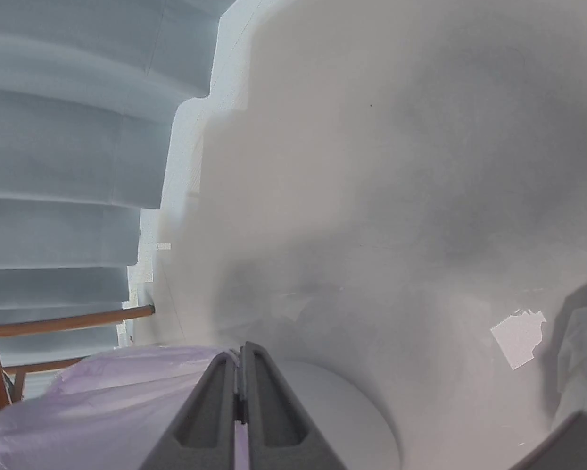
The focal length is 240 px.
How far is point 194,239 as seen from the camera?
358 mm

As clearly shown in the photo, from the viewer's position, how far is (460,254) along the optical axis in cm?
15.3

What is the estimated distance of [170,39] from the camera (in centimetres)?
22.8

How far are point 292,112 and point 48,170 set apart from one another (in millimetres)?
343

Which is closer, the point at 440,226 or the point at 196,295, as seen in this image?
the point at 440,226

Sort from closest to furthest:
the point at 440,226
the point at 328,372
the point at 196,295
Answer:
1. the point at 440,226
2. the point at 328,372
3. the point at 196,295

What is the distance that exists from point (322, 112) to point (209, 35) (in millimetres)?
220

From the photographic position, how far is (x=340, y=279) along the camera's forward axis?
0.212 meters

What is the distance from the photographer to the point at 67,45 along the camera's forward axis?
141mm

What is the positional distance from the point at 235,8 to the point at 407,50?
264mm

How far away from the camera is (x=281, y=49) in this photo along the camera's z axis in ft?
0.796

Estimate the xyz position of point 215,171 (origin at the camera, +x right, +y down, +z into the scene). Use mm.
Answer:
(-107, -89, 323)

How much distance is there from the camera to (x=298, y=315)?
0.239 metres

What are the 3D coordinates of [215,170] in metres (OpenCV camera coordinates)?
(-0.107, -0.090, 0.323)

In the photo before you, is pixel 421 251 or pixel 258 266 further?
pixel 258 266

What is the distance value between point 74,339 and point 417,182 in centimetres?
100.5

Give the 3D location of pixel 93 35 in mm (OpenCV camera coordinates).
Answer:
(-204, -219, 158)

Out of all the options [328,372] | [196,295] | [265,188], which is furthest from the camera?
[196,295]

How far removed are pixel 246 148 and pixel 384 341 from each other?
0.813 feet

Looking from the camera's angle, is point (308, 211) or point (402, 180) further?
point (308, 211)

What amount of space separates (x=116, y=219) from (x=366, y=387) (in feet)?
1.681

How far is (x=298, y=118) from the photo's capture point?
0.235 meters

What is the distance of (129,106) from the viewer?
0.954ft
